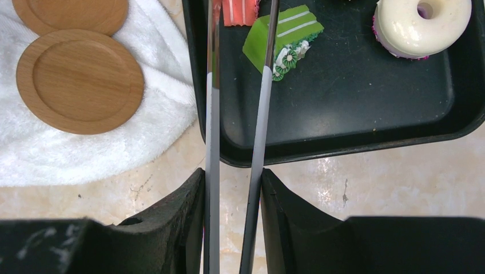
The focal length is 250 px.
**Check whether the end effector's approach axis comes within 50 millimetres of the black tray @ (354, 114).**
no

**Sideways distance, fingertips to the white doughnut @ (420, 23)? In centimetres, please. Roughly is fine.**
14 centimetres right

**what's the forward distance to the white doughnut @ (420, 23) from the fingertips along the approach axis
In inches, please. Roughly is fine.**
~4 inches

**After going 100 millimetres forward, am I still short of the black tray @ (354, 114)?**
no

